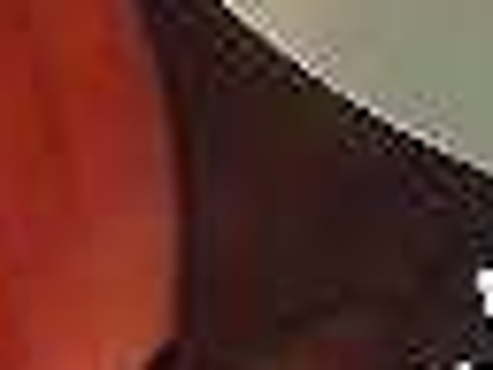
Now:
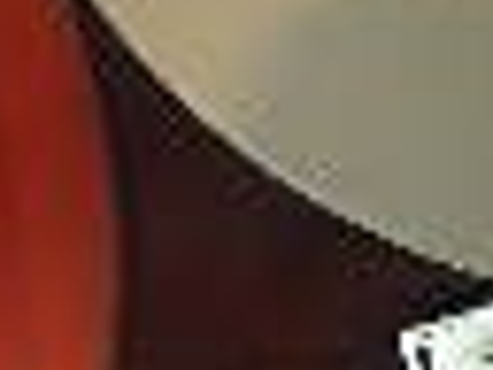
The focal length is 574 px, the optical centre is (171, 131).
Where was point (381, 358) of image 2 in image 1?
[448, 297]
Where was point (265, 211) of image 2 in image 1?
[325, 151]
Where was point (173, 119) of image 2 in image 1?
[235, 48]
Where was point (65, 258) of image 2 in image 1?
[122, 204]
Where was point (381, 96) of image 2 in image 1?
[458, 11]
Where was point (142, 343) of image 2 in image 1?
[202, 287]
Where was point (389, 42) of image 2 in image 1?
out of view
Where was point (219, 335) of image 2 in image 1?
[280, 278]
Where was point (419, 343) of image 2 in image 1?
out of view
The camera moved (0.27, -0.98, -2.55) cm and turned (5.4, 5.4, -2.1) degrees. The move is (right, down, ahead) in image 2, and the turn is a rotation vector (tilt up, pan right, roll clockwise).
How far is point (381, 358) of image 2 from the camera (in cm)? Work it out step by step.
Same point in image 1: (448, 297)
Lens distortion: too large to triangulate
Estimated depth ≈ 102.7 cm
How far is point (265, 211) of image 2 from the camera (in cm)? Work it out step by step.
Same point in image 1: (325, 151)
Lens distortion: small
With the camera's turn undone = (325, 151) rotated by (-5.4, -5.4, 2.1) degrees = (267, 209)
Disparity in x = 267 - 265 = 2 px, too small to triangulate
Estimated depth ≈ 106.9 cm
